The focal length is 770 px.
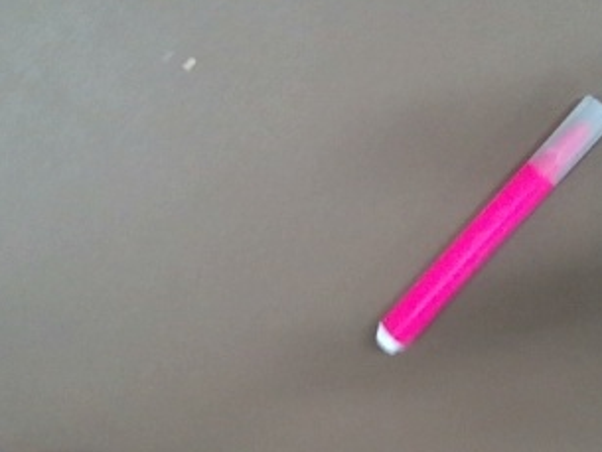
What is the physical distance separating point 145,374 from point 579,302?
19.7cm

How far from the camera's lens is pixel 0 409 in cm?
36.0

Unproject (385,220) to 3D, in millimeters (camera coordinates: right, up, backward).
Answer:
(36, 2, -325)

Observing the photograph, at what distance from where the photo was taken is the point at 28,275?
34.5cm

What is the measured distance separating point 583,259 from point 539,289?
0.074 ft

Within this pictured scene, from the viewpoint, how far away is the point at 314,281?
0.333 m

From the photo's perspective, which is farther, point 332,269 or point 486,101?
point 332,269

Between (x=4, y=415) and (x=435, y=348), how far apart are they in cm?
20.0

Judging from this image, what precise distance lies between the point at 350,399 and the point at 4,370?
15.7cm

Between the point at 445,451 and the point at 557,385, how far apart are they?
60mm

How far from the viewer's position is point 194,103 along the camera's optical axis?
12.71 inches

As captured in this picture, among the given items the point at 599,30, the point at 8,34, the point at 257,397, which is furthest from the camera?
the point at 257,397

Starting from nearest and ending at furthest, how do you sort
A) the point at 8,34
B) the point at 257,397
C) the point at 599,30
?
the point at 599,30 < the point at 8,34 < the point at 257,397

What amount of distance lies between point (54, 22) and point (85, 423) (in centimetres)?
17.5

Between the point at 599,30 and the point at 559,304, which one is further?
the point at 559,304

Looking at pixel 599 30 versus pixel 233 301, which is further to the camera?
pixel 233 301

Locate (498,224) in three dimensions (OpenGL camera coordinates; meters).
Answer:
(0.082, 0.001, -0.311)

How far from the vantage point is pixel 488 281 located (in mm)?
326

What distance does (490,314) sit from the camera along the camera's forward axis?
1.078 feet

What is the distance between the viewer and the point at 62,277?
0.344m

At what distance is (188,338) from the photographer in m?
0.344

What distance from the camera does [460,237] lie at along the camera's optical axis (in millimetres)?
318

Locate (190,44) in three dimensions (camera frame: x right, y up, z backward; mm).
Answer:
(-43, 72, -318)
